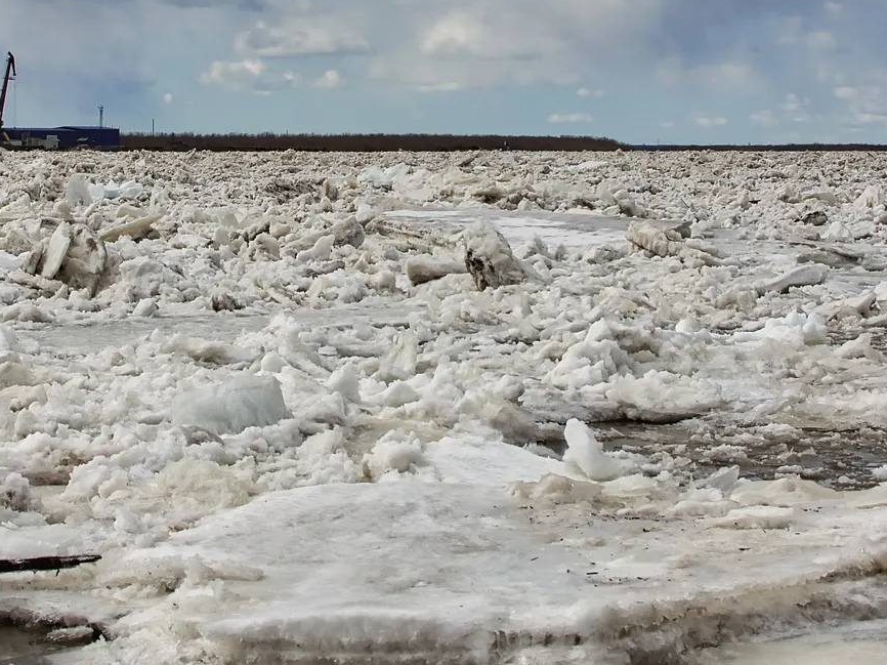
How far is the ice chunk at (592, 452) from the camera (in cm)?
518.8
